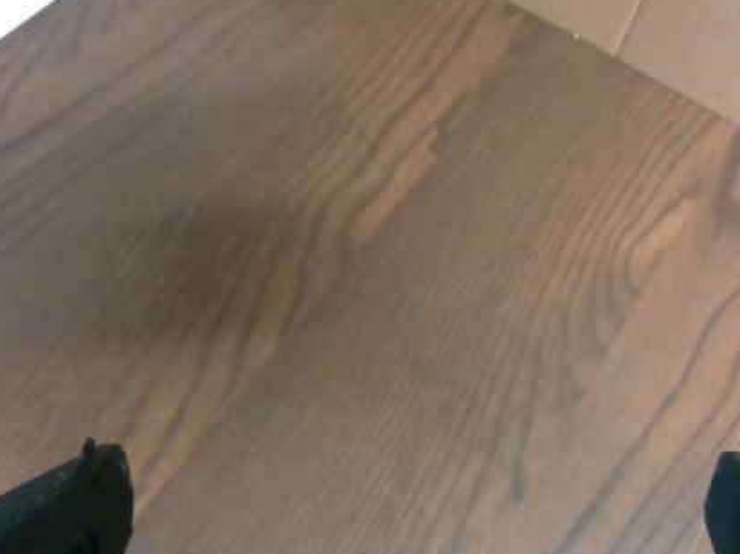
* **distance from camera to point column 112, row 261:** 42.4 cm
* **excess range of point column 54, row 33 relative to point column 90, row 331:** 11.6 cm
* **spatial distance point column 4, row 425 to point column 134, row 178:** 18.8 cm
* **viewer distance to point column 134, row 178:** 45.2 cm
